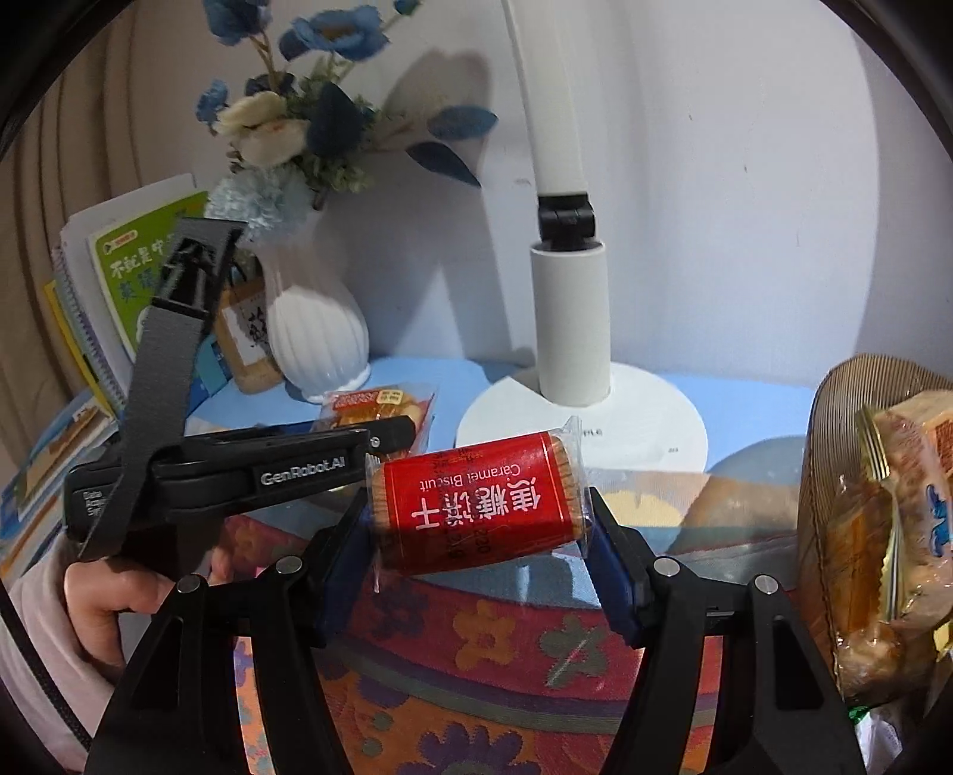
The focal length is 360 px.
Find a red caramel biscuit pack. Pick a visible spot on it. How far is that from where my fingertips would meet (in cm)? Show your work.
Where the fingertips would meet: at (477, 496), depth ~ 12.9 cm
Red caramel biscuit pack: at (477, 507), depth ~ 9.9 cm
Forward = object depth - fingertip depth = 9.9 - 12.9 = -3.0 cm
Right of the fingertips ~ 0.0 cm
Down from the fingertips ~ -0.6 cm
Straight-line distance = sqrt(forward**2 + right**2 + down**2) = sqrt((-3.0)**2 + 0.0**2 + (-0.6)**2) = 3.1 cm
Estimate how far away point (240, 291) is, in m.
0.317
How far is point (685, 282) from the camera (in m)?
0.232
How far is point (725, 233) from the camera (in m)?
0.197
